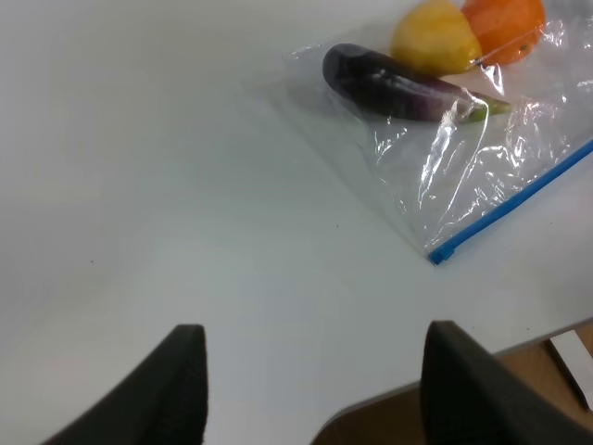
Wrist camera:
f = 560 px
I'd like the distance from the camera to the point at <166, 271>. 41.9 centimetres from the camera.
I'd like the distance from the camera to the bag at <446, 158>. 50.2 centimetres from the camera.
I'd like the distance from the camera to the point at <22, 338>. 38.3 centimetres from the camera.
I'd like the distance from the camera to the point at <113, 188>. 45.5 centimetres from the camera.
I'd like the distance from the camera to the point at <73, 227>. 43.3 centimetres from the camera.
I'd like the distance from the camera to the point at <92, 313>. 39.6 centimetres from the camera.
